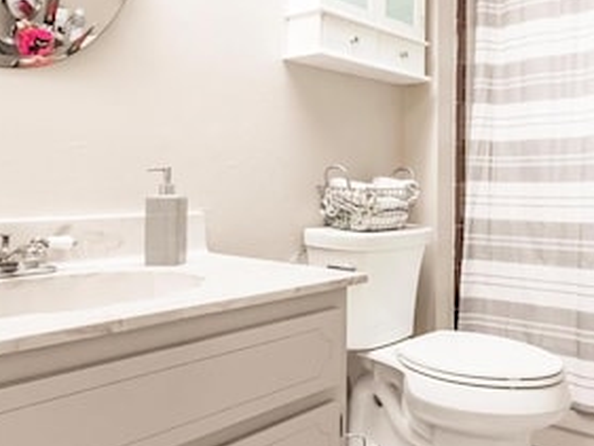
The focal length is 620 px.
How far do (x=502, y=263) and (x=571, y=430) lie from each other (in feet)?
1.98

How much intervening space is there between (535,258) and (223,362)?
1.37 metres

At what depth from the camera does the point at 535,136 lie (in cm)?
204

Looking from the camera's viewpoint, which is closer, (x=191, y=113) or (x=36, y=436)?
(x=36, y=436)

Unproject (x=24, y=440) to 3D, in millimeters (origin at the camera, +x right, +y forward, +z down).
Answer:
(-324, 886, 264)

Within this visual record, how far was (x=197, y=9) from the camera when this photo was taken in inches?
66.1

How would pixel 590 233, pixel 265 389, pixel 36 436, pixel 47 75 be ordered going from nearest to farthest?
pixel 36 436 < pixel 265 389 < pixel 47 75 < pixel 590 233

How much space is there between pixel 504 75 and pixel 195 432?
165 cm

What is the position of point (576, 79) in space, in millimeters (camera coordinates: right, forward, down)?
(940, 1926, -484)

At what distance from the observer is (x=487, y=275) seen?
219 centimetres

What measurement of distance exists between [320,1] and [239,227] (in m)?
0.69

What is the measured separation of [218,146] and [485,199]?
1006mm

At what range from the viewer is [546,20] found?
199 cm

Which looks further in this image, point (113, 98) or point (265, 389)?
point (113, 98)

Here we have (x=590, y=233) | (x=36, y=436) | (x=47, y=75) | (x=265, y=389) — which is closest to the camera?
(x=36, y=436)

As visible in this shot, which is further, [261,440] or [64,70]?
[64,70]

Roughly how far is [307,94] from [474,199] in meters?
0.75

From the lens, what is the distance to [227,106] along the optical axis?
1.76 metres

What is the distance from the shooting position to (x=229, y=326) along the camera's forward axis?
109 cm

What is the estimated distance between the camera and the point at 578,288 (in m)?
1.95

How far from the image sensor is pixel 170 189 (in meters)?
1.45

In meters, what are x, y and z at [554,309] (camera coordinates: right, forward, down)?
(0.88, 2.01, 0.30)

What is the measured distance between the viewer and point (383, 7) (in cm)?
196
